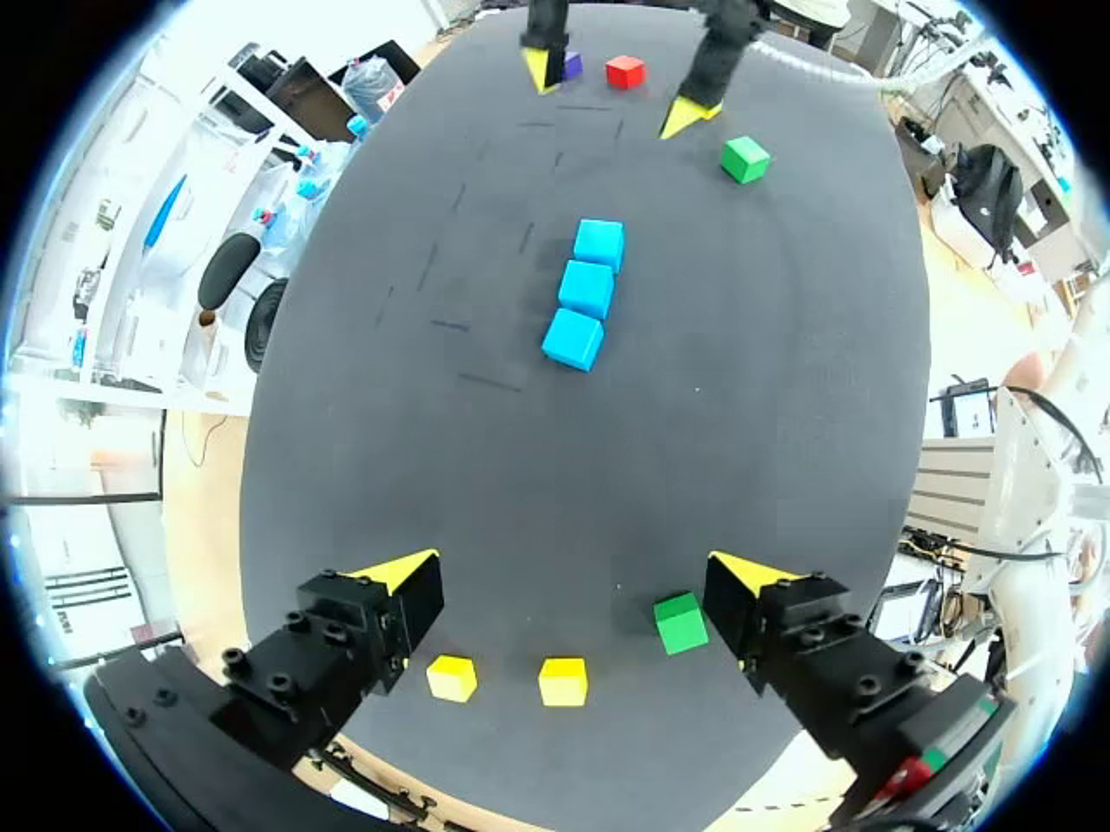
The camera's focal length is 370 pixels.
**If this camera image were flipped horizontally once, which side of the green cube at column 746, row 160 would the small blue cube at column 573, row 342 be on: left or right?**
right

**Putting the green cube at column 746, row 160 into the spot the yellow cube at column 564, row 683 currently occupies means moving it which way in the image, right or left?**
left

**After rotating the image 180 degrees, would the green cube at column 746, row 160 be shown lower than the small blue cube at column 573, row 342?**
yes

